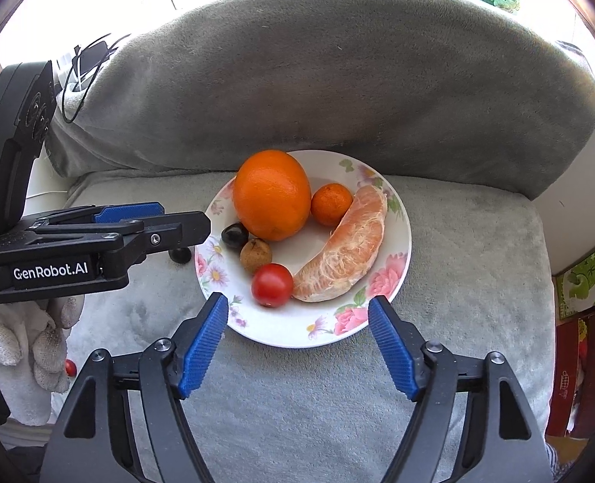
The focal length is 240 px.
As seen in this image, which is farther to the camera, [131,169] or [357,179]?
[131,169]

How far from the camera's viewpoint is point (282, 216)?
0.179 meters

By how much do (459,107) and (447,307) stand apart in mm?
168

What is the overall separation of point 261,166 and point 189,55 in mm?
117

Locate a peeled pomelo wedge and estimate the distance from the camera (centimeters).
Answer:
[345, 251], 16.8 centimeters

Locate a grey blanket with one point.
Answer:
(470,270)

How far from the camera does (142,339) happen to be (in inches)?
7.77

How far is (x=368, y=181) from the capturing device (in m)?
0.206

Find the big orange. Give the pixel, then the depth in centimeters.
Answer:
(272, 194), 17.5 centimeters

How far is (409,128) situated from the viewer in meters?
0.178

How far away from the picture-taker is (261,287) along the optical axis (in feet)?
0.570

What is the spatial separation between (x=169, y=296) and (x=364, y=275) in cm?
18.9

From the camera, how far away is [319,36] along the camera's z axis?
12.0 centimetres

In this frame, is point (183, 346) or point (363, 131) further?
point (363, 131)

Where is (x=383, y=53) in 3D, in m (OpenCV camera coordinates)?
(0.061, -0.133, 0.121)

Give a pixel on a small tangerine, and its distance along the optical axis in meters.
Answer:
(331, 204), 0.191 meters

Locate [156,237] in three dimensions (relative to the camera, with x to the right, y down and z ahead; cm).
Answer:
(-7.1, -0.2, 10.5)

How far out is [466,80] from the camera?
115 millimetres

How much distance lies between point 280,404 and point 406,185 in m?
0.238

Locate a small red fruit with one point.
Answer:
(70,367)

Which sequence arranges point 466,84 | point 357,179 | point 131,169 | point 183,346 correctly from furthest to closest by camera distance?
point 131,169
point 357,179
point 466,84
point 183,346

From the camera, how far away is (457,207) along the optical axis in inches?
8.10

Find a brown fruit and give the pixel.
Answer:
(255, 255)
